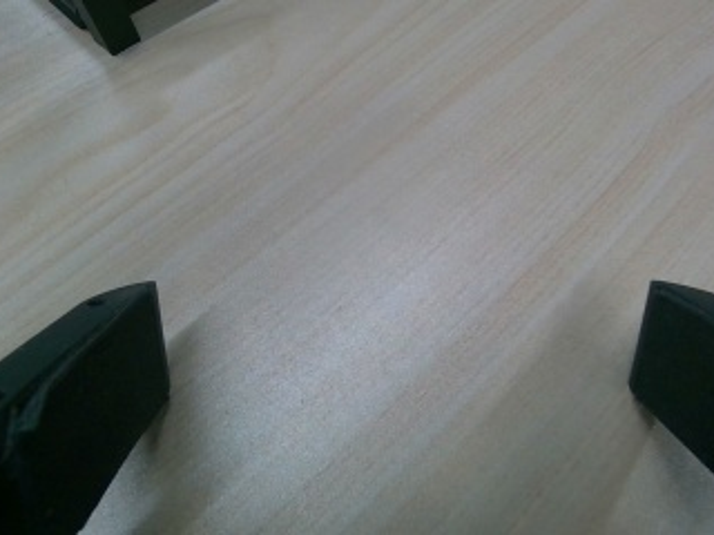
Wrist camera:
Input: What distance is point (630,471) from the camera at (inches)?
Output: 3.7 in
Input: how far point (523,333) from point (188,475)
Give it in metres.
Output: 0.075 m
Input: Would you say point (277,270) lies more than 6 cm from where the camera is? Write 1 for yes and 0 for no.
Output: 1
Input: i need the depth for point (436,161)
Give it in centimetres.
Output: 12.7 cm
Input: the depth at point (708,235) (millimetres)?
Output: 118 mm
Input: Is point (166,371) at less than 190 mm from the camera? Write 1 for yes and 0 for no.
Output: 1
